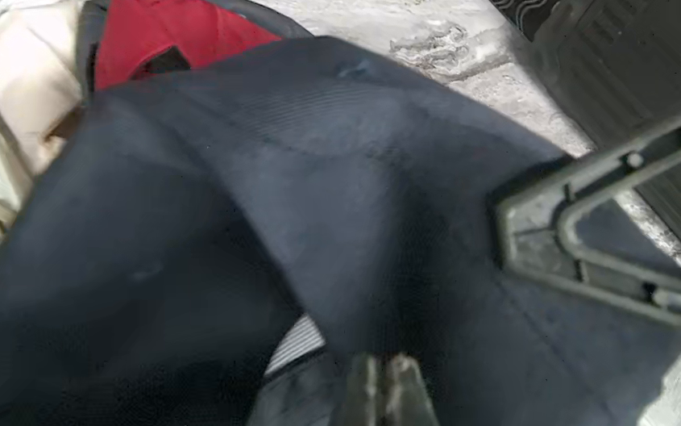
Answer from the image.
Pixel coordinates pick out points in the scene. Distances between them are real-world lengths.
Q1. For the log: distance between pixel (660,19) and pixel (369,98)? Round it.
A1. ~42 centimeters

Q2. What is the distance between the camera and pixel (399,349)? Round it.
A2. ~14 centimeters

Q3. Give me the depth of pixel (369,98). Round it.
A3. ~13 centimeters

Q4. what is distance of pixel (660,19) to the camera
Round it.
A4. ~43 centimeters

Q5. I'm trying to figure out how much farther back pixel (574,57) is than pixel (471,264). Any idea? Round it.
A5. ~39 centimeters

Q6. What distance separates pixel (501,256) from the camera? Round it.
A6. ~11 centimeters

Q7. distance from camera to pixel (599,61)? Round it.
A7. ~49 centimeters

Q8. Length of the straight line joining pixel (501,256) and pixel (399,349)? Round it.
A8. ~4 centimeters

